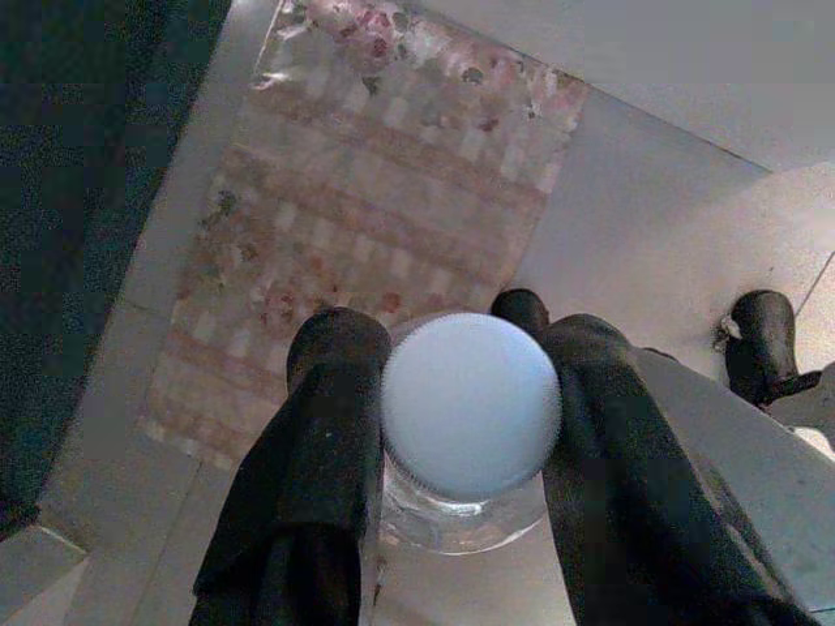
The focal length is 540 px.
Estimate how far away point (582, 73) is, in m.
0.587
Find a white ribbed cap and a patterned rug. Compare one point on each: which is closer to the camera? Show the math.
White ribbed cap: at (471, 385), depth ≈ 8.0 cm
Patterned rug: at (386, 175), depth ≈ 64.7 cm
Comparison: 8.0 < 64.7
Answer: white ribbed cap
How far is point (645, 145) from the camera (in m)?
0.613
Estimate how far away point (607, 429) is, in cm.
6.7
